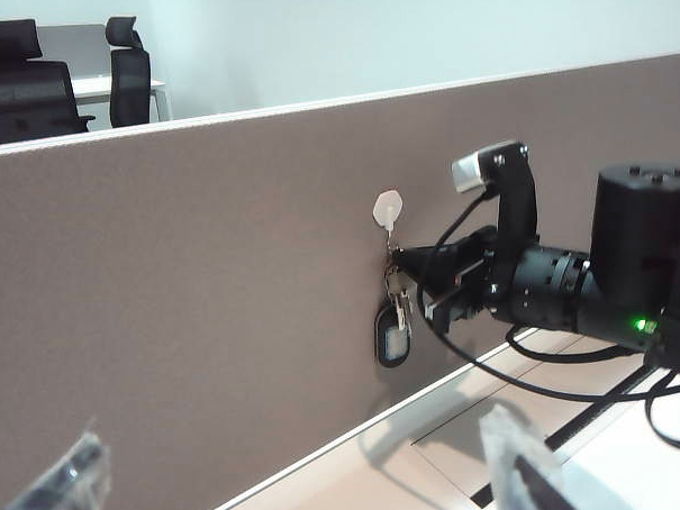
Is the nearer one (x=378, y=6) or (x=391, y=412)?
(x=391, y=412)

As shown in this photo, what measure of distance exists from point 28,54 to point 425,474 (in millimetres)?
2403

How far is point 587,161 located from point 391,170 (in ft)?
1.02

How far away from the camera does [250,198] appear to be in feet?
1.15

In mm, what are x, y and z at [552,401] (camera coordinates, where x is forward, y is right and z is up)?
(569, 237, -164)

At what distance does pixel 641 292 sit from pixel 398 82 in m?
1.57

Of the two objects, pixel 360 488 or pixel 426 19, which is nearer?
pixel 360 488

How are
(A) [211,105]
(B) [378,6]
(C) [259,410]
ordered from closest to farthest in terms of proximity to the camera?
1. (C) [259,410]
2. (B) [378,6]
3. (A) [211,105]

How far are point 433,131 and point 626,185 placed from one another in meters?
0.18

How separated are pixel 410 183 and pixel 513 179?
110 millimetres

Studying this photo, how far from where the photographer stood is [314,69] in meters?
2.15

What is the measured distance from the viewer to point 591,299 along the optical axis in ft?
1.05

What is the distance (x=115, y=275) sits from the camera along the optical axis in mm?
313

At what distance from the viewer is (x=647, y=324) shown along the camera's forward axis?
11.86 inches

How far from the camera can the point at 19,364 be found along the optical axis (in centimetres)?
29.6

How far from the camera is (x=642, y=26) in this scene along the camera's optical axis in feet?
3.53

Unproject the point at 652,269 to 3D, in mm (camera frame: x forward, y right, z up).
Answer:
(289, 177, -8)

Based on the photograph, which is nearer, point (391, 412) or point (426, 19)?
point (391, 412)

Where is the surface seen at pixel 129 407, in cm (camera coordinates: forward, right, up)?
(35.0, -14.3, -10.4)

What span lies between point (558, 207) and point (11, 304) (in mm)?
546

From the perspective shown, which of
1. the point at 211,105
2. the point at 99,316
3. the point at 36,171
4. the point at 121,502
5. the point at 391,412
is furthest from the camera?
the point at 211,105

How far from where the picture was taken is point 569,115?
547mm

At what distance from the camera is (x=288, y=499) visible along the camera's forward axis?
0.47 m
